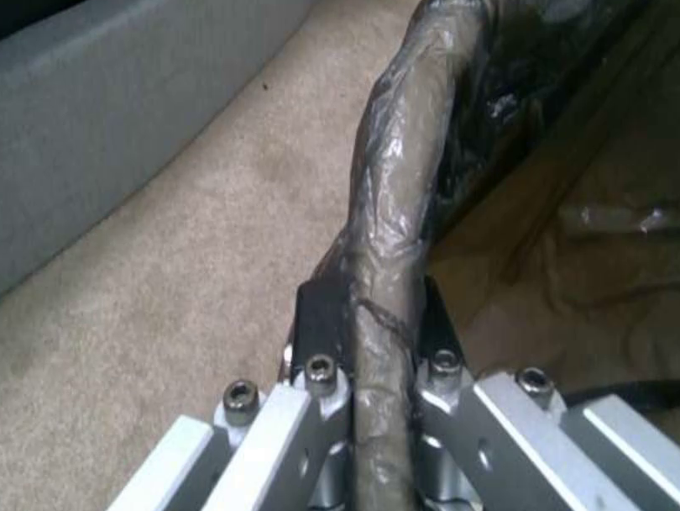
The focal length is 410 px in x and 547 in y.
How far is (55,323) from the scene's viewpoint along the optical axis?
0.46m

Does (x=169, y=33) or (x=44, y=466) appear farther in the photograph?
(x=169, y=33)

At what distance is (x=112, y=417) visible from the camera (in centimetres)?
41.3

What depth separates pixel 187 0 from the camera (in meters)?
0.52

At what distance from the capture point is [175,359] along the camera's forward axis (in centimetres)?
45.4

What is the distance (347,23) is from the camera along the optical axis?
900mm

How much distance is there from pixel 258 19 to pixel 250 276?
361 millimetres

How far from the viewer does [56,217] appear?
0.47 meters

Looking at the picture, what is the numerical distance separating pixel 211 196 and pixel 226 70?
16.7cm

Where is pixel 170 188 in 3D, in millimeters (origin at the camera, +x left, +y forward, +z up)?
(245, 586, 73)

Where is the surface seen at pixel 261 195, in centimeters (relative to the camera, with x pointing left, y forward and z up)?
(11.4, 59.6, 6.6)

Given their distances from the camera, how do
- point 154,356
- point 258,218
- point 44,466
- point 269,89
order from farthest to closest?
point 269,89
point 258,218
point 154,356
point 44,466

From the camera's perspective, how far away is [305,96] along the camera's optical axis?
738 mm

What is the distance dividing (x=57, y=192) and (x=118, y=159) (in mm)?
80

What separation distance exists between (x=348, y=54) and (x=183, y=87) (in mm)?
380

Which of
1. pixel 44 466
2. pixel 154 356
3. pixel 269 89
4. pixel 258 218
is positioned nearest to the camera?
pixel 44 466

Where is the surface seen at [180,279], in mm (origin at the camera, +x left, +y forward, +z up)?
(201, 509, -23)

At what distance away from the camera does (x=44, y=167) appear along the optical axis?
0.43m

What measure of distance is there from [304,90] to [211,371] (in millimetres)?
445

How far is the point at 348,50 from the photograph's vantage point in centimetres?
83.7

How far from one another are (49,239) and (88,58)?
0.17 metres

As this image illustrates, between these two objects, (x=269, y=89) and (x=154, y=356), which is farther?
(x=269, y=89)

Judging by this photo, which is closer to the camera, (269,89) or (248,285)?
(248,285)
